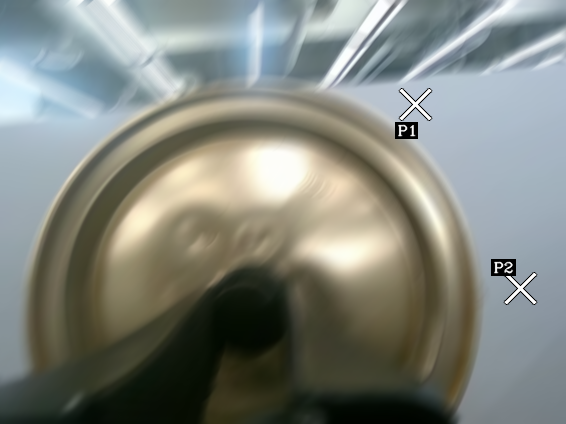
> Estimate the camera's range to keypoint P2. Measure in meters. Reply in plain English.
From where the picture was taken, keypoint P2 is about 0.470 meters away.
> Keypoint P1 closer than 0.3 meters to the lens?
no
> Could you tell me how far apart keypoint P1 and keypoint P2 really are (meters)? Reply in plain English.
The vector from keypoint P1 to keypoint P2 has a length of 0.292 meters.
